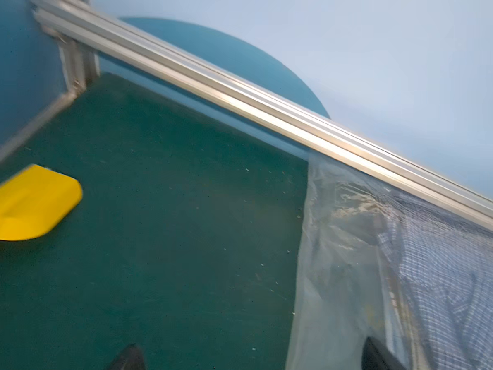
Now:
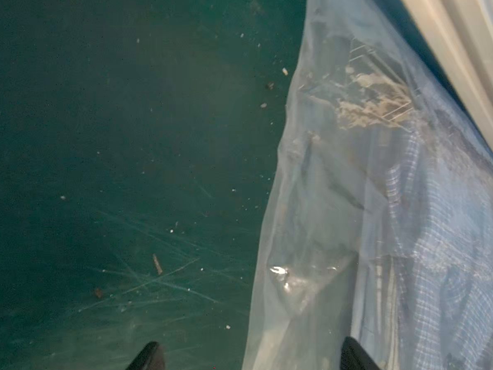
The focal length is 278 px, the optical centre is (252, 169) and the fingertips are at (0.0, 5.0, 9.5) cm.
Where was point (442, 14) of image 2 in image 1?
[366, 161]
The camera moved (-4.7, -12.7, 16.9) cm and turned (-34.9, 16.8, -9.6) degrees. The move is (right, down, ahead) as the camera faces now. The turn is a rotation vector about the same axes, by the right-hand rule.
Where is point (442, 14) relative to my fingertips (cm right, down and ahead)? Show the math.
Match in image 1: (366, 161)
Lens distortion: small
Corrected for the turn = (366, 161) rotated by (34.9, -16.8, 9.6) degrees = (306, -11)
Disparity in x = 306 - 442 = -136 px
Pixels from centre = 306 - 252 = 54 px
Depth = (focal length · move right - pixels from centre · move ahead) / disparity = (278 · (-4.7) - 54 · 16.9) / (-136) = (-1306.6 - 912.6) / (-136) = -2219.2 / (-136) = 16.3 cm
Right of the camera ≈ 11.2 cm
Down from the camera ≈ -8.6 cm
Offset = (right, down, depth) - fingertips = (11.2, -8.6, 16.3) - (0.0, 5.0, 9.5) = (11.2, -13.6, 6.8) cm
Between the fingers? no
